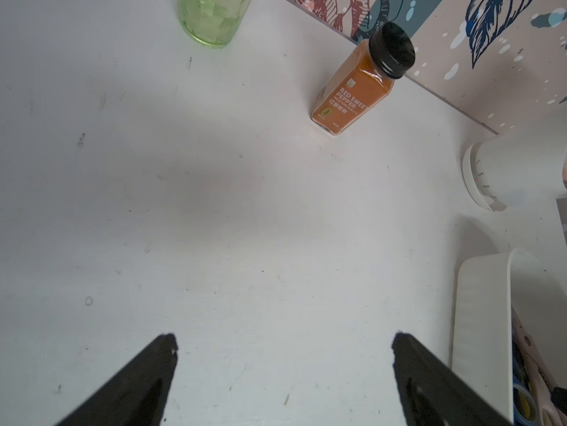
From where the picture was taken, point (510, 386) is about 228 millimetres away.
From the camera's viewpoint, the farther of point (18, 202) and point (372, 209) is point (372, 209).
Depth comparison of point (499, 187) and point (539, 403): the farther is point (499, 187).
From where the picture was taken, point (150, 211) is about 189 millimetres away.
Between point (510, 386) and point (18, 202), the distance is 428 millimetres.
